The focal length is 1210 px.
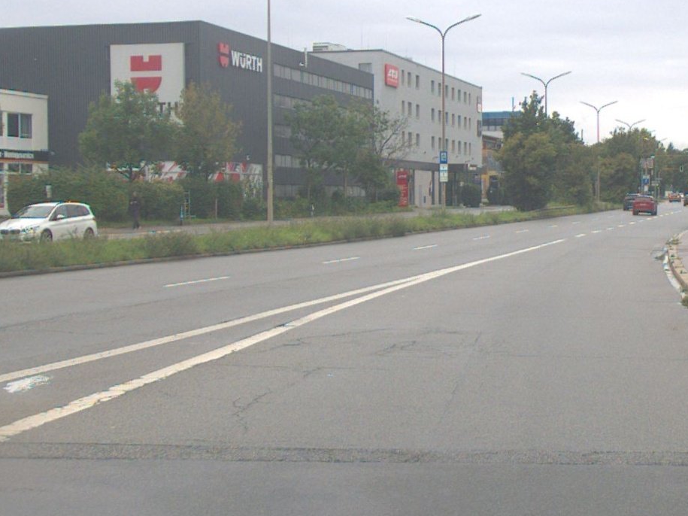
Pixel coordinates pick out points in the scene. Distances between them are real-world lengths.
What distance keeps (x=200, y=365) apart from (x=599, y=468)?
5668 mm

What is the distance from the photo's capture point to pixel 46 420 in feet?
30.3

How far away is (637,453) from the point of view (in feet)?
25.2

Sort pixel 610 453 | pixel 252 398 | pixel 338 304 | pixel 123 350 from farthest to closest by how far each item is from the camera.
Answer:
pixel 338 304
pixel 123 350
pixel 252 398
pixel 610 453

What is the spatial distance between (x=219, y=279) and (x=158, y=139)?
44467 mm

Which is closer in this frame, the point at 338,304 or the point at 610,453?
the point at 610,453

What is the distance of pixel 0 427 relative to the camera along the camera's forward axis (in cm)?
896

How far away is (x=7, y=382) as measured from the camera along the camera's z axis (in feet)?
36.8

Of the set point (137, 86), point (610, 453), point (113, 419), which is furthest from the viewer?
point (137, 86)

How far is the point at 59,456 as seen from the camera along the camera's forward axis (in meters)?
7.91

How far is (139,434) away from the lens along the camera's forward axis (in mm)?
8699

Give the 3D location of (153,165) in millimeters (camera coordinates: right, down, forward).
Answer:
(-10355, -4845, 68724)

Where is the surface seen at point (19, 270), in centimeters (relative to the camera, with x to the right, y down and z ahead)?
(-648, 23, 2559)

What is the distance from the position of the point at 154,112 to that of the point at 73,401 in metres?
59.5

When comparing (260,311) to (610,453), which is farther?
(260,311)

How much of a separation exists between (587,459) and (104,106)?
208 feet

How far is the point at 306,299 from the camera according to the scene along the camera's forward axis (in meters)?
19.9

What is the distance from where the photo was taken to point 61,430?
349 inches

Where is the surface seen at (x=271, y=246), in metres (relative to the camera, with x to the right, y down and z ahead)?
(-2.17, -0.35, 37.66)

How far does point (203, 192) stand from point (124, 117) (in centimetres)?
777

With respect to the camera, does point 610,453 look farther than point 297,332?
No

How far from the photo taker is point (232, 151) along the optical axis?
75892mm

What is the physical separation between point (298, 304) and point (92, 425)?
10.0 metres
